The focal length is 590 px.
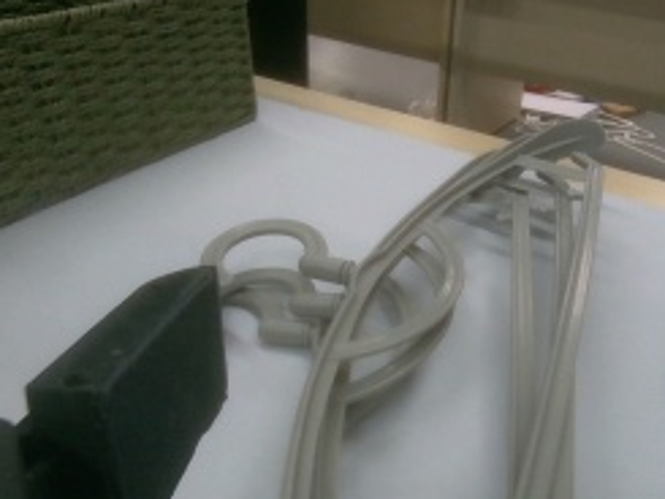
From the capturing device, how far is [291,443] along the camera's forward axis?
234 mm

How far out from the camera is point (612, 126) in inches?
87.21

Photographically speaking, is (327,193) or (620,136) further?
(620,136)

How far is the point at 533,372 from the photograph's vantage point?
0.264 m

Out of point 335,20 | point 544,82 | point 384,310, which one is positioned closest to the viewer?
point 384,310

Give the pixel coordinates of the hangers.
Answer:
[346, 332]

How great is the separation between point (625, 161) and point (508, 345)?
1922 mm

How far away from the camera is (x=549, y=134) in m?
0.407

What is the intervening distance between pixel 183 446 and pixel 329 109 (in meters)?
0.544

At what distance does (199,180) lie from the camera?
0.458m

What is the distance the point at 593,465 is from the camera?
231 millimetres

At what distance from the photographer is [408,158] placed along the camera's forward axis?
0.481 m

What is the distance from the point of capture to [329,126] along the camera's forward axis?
54.3cm

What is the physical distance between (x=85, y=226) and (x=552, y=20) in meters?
1.541

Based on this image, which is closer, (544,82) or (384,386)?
(384,386)

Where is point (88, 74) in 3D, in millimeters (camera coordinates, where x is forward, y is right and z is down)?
(421, -164, -119)

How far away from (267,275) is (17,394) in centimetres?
13.1

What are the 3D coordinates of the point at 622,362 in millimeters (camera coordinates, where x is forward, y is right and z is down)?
(277, 144, 56)
